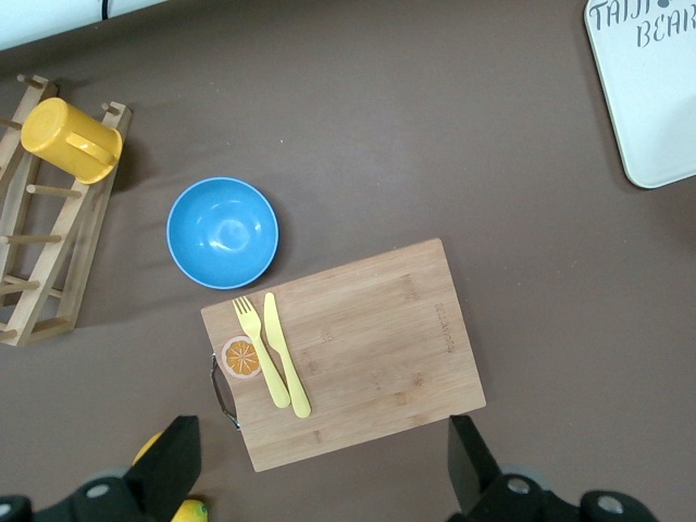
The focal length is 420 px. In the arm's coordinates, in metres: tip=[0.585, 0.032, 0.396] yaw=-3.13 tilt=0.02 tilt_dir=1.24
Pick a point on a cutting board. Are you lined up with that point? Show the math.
Cutting board: pixel (377, 339)
Where the gripper would land: (346, 281)
Error right in the image ≈ 0.039 m
Error up in the image ≈ -0.077 m
Image right, in the arm's axes = (cos(yaw), sin(yaw)) = (cos(-3.13), sin(-3.13)) = (-1.000, -0.012)
Image up, in the arm's axes = (-sin(yaw), cos(yaw)) = (0.012, -1.000)
Move = error right * image right + error up * image up = 0.039 * (-1.000, -0.012) + (-0.077) * (0.012, -1.000) = (-0.040, 0.077) m
New position = tip + move = (0.585, 0.032) + (-0.040, 0.077) = (0.545, 0.109) m
Distance to move = sqrt((-0.040)^2 + 0.077^2) = 0.087 m
Lined up (within 0.02 m)? 0.087 >= 0.02, so no
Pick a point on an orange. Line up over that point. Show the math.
Orange: pixel (240, 359)
Where the gripper would land: (346, 281)
Error right in the image ≈ -0.141 m
Error up in the image ≈ -0.098 m
Image right, in the arm's axes = (cos(yaw), sin(yaw)) = (cos(-3.13), sin(-3.13)) = (-1.000, -0.012)
Image up, in the arm's axes = (-sin(yaw), cos(yaw)) = (0.012, -1.000)
Move = error right * image right + error up * image up = -0.141 * (-1.000, -0.012) + (-0.098) * (0.012, -1.000) = (0.140, 0.100) m
New position = tip + move = (0.585, 0.032) + (0.140, 0.100) = (0.725, 0.132) m
Distance to move = sqrt(0.140^2 + 0.100^2) = 0.172 m
Already lined up (within 0.02 m)? 0.172 >= 0.02, so no
